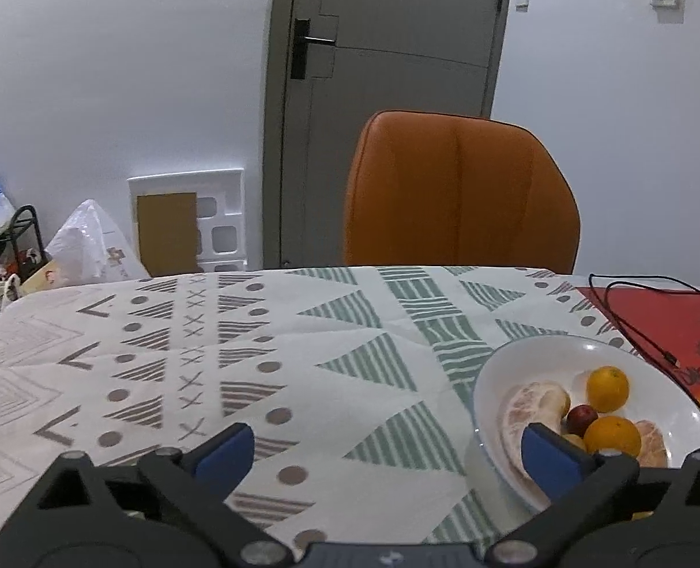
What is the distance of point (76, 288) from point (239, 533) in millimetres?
475

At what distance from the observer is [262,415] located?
28.3cm

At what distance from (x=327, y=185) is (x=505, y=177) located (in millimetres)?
985

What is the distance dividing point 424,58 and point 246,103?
2.228 ft

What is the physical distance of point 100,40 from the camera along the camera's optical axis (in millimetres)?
1196

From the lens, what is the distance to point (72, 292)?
41.8 centimetres

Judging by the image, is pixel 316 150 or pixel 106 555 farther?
pixel 316 150

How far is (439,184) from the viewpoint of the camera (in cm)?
72.5

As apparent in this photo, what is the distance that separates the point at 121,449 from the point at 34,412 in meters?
0.10

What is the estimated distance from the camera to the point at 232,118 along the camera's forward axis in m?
1.46

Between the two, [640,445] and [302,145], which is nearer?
[640,445]

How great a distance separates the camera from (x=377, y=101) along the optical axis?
1.52 m

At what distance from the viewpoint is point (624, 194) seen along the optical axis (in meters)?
0.94

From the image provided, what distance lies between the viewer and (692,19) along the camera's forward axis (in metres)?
0.60

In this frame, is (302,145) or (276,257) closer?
(302,145)

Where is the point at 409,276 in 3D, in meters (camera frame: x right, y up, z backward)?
(0.067, 0.009, -0.484)

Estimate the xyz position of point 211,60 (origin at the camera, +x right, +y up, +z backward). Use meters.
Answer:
(-0.511, 0.811, -1.344)
